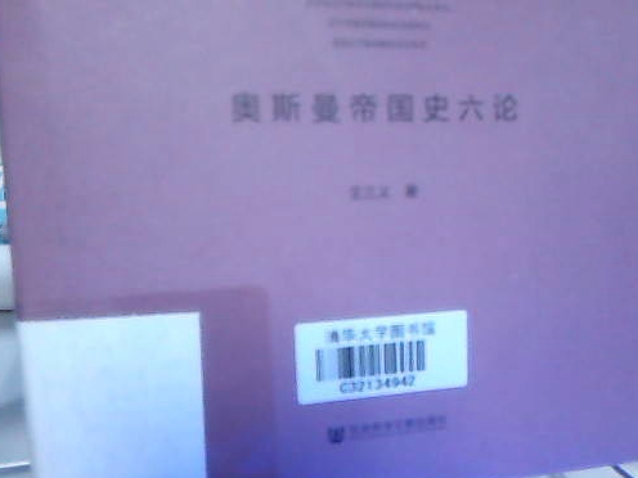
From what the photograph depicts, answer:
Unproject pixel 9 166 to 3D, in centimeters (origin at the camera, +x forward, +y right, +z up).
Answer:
(11.5, -5.9, 1.4)

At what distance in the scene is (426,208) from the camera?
0.131m

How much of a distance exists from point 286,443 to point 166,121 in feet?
0.241

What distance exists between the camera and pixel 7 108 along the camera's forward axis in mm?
114

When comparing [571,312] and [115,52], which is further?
[571,312]

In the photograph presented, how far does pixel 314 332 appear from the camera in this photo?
12.8 centimetres

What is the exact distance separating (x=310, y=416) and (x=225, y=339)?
2.6 centimetres

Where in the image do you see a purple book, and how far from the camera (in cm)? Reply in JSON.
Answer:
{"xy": [333, 216], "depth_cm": 12.7}

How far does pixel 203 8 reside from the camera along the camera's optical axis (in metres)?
0.119

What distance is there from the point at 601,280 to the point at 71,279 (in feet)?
0.398

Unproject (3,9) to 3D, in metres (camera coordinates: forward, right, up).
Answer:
(0.112, -0.058, 0.042)

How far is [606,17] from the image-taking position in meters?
0.136

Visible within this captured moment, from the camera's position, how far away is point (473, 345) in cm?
13.6

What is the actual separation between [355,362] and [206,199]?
1.91 inches

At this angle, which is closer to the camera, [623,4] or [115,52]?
[115,52]

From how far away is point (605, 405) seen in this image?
146 mm

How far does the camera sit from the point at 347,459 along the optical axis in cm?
13.2
